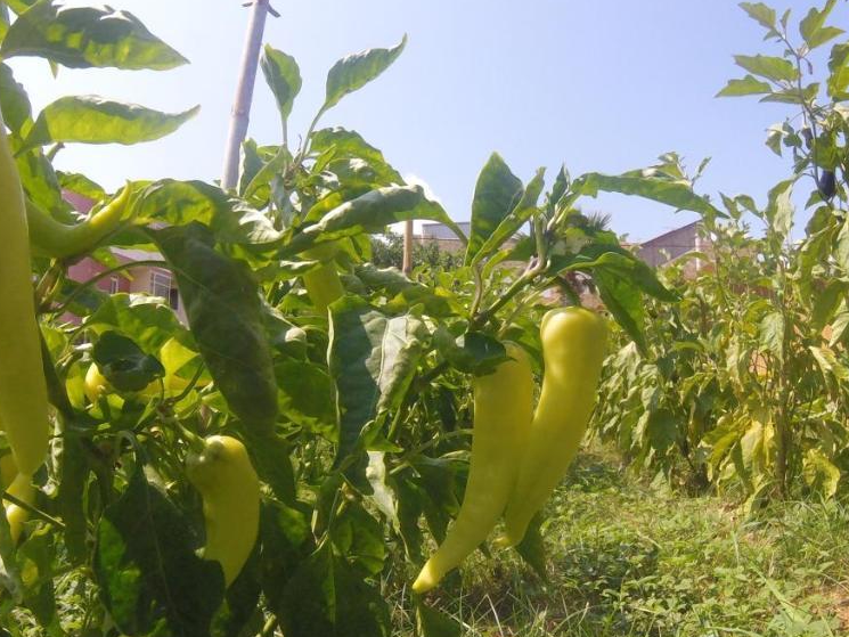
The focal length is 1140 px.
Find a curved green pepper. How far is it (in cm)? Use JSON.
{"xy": [487, 462], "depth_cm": 59.2}
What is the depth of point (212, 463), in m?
0.583
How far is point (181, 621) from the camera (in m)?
0.587
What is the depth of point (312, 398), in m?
0.600
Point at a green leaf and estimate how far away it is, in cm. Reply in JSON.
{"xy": [158, 582], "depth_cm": 58.7}
